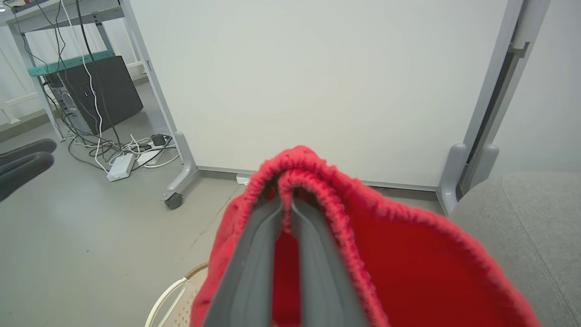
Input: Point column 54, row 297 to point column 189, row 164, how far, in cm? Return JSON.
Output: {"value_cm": 57.8}
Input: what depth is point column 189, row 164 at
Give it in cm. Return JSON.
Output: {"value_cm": 93.7}
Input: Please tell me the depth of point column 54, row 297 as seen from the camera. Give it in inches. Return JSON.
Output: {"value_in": 23.5}
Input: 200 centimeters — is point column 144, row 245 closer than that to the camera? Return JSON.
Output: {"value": true}
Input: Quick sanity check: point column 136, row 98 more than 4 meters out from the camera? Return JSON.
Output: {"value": false}
